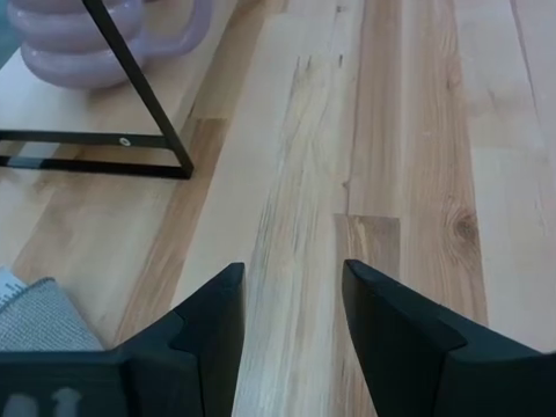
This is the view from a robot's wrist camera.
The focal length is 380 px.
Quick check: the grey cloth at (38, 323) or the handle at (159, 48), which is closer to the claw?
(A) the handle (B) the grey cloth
(B) the grey cloth
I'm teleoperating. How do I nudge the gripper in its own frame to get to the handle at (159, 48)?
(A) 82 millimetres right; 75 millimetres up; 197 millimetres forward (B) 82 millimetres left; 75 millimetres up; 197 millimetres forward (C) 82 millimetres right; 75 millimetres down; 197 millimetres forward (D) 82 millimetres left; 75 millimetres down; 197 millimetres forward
(B) 82 millimetres left; 75 millimetres up; 197 millimetres forward
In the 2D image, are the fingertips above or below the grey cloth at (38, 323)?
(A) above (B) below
(A) above
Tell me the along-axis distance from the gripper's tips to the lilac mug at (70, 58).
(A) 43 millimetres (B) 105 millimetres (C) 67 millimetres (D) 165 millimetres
(D) 165 millimetres
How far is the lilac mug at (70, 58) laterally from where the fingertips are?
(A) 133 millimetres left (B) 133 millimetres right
(A) 133 millimetres left
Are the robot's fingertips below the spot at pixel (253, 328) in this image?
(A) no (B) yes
(A) no
